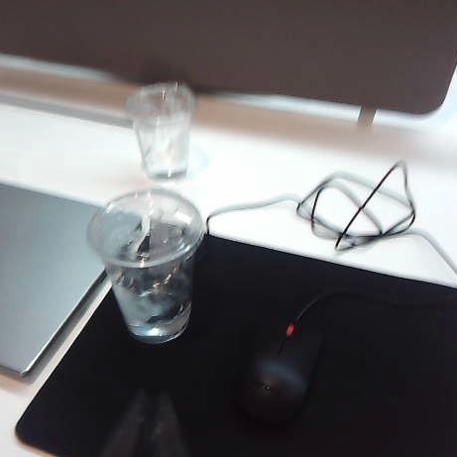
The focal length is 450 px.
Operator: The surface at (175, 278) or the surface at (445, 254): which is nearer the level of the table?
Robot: surface at (445, 254)
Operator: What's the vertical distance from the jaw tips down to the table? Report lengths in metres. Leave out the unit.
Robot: 0.277
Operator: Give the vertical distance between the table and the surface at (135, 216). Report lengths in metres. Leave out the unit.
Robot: 0.121
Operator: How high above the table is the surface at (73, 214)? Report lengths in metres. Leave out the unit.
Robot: 0.018
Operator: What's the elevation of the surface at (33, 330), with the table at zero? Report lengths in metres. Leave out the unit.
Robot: 0.017
